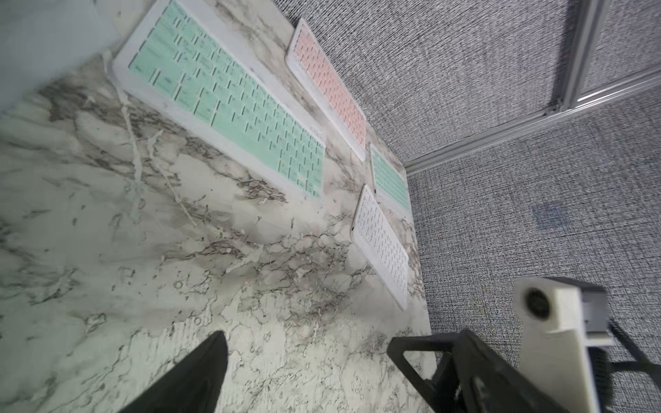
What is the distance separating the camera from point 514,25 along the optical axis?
482 millimetres

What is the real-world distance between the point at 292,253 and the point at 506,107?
752mm

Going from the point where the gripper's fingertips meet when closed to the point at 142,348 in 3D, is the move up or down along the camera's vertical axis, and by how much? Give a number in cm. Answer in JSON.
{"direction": "down", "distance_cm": 3.4}

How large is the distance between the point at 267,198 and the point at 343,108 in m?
0.32

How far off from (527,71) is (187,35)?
72.8 cm

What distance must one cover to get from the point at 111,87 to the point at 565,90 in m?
0.89

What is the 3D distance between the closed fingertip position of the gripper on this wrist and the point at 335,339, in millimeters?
239

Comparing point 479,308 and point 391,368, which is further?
point 479,308

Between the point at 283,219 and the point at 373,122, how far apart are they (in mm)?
512

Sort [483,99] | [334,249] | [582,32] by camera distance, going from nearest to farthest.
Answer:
1. [334,249]
2. [582,32]
3. [483,99]

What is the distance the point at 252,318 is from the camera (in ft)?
0.72

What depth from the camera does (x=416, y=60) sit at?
1.769 ft

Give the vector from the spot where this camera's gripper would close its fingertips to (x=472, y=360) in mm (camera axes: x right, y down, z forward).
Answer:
(46, -2, -16)

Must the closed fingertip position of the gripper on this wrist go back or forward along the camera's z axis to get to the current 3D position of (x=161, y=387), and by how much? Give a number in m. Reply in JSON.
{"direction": "back", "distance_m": 0.029}

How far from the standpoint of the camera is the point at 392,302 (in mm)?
482

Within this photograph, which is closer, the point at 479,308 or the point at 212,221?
the point at 212,221

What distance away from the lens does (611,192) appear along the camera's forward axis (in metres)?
0.57

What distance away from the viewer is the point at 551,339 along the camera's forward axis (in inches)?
5.90

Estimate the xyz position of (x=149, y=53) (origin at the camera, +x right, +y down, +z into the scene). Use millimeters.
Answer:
(-162, -126, 198)

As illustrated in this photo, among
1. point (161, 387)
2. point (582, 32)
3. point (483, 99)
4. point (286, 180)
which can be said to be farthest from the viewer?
point (483, 99)

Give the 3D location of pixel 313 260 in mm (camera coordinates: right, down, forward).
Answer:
(-32, 63, 310)

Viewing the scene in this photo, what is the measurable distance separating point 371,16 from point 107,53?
445 mm

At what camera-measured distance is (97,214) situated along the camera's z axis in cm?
14.8

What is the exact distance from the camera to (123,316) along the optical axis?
0.481 ft

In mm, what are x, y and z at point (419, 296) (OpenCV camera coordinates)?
(219, 217, 620)

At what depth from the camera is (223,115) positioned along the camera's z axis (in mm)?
246

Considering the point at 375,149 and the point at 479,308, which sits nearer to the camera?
the point at 375,149
